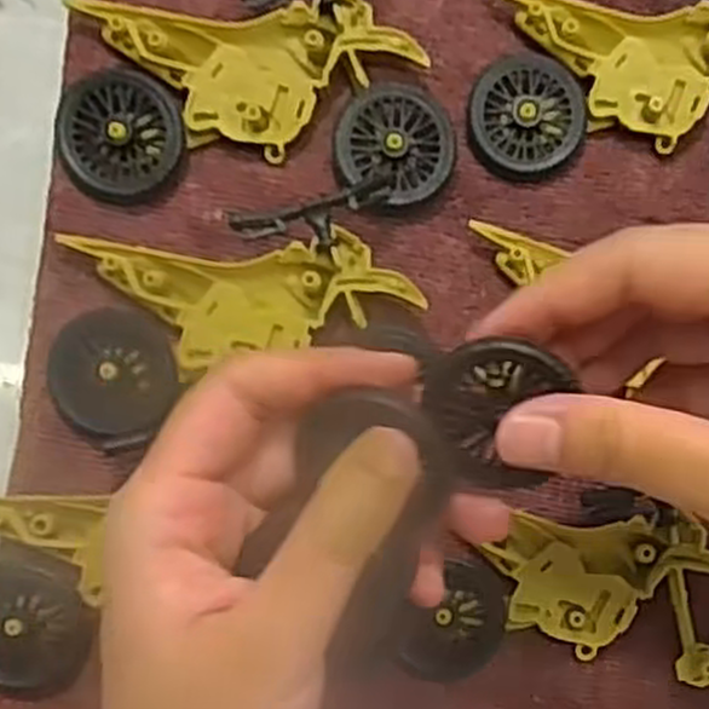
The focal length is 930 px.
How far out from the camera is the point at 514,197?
314 millimetres

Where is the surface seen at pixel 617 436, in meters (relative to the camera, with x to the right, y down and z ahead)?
(0.056, 0.017, 0.193)

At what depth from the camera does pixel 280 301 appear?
306 mm

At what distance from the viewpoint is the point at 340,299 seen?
30.1 cm

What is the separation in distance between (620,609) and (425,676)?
0.064m

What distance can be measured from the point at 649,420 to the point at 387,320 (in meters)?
0.127

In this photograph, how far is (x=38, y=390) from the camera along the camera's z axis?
12.24 inches

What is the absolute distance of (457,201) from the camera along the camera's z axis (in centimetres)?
31.5

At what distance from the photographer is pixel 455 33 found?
0.325 m

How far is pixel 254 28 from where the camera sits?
0.322 metres

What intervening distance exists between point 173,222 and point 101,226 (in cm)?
2.2

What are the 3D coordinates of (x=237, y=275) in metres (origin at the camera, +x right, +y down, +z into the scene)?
(-0.033, -0.022, 0.306)

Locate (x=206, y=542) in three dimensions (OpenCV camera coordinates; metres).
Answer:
(-0.033, 0.044, 0.218)

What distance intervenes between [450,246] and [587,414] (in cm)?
12.7

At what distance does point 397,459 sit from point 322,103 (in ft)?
0.485

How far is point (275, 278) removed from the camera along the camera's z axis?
30.6 cm

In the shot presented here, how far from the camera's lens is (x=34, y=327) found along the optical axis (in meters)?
0.317
